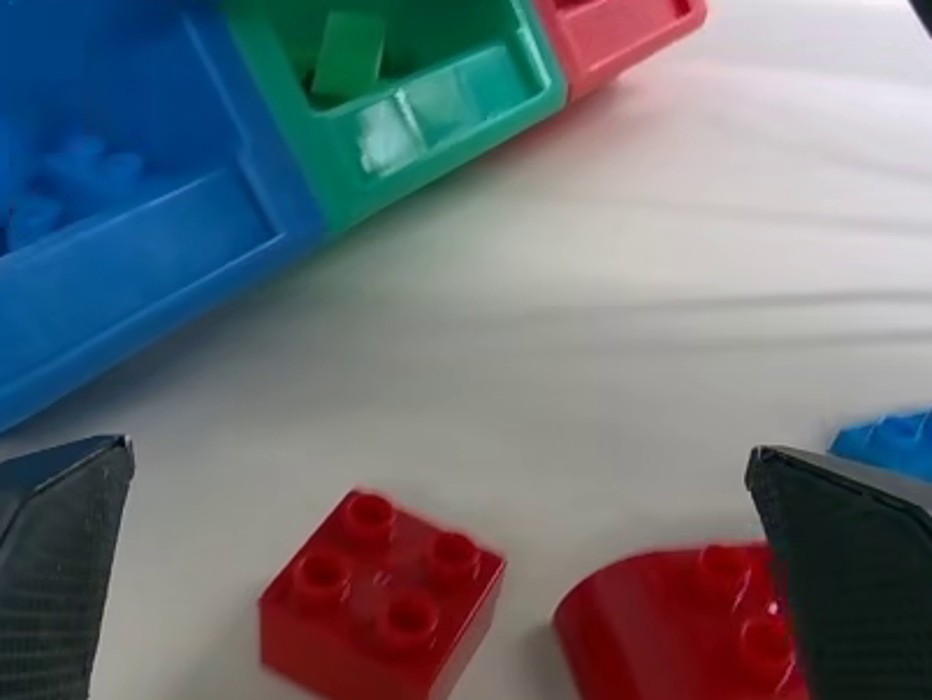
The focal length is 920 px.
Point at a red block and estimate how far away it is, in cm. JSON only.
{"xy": [376, 615], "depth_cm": 14.4}
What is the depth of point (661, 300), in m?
0.251
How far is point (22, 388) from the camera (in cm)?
16.5
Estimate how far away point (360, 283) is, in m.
0.249
